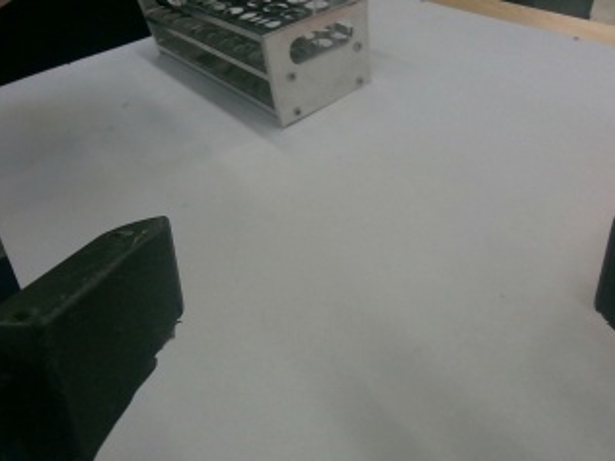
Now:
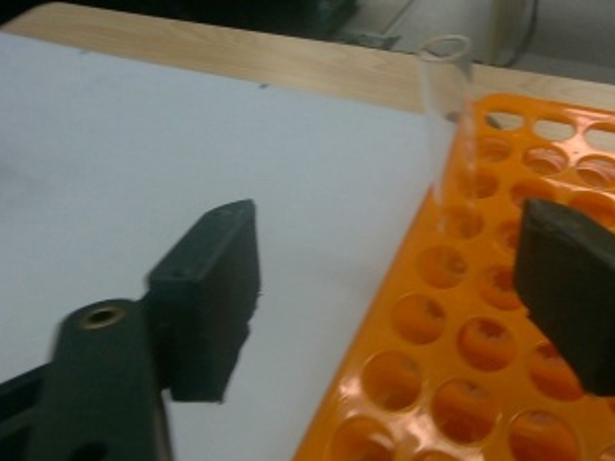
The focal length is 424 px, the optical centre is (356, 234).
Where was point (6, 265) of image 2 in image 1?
[402, 100]
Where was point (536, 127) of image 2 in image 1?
out of view
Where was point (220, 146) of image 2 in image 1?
[546, 67]
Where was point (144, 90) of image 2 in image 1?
[477, 28]
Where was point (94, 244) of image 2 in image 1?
[461, 100]
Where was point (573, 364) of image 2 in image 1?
on the gripper
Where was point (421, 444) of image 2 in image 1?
out of view
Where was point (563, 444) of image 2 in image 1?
out of view
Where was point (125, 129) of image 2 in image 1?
[467, 46]
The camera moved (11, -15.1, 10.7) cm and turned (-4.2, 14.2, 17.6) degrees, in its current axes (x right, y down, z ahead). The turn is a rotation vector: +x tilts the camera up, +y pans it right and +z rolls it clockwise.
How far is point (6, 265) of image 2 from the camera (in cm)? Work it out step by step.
Same point in image 1: (402, 100)
Lens distortion: small
With the camera's turn undone = (402, 100) rotated by (4.2, -14.2, -17.6) degrees = (248, 71)
Shift in x = 248 - 6 = 242 px
Pixels from centre = 248 - 356 = -108 px
Depth = (focal length * move right - pixels from centre * move ahead) / shift = (424 * 11 - (-108) * 10.7) / 242 = (4664 - (-1155.6)) / 242 = 5819.6 / 242 = 24.0 cm
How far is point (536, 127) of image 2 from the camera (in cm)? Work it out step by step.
Same point in image 1: out of view, so can't triangulate
Estimated depth ≈ 20.0 cm
